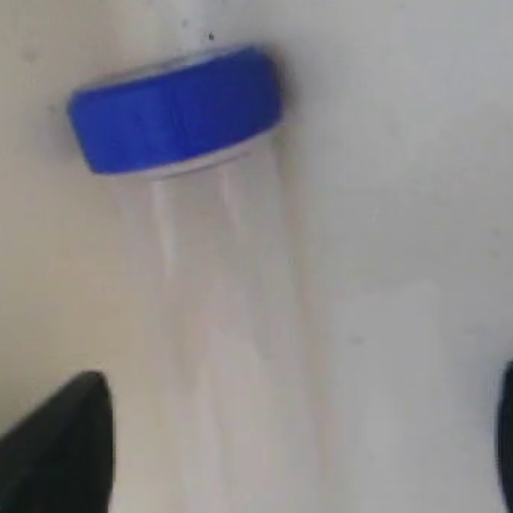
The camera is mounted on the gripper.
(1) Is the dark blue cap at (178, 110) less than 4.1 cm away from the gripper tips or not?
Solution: no
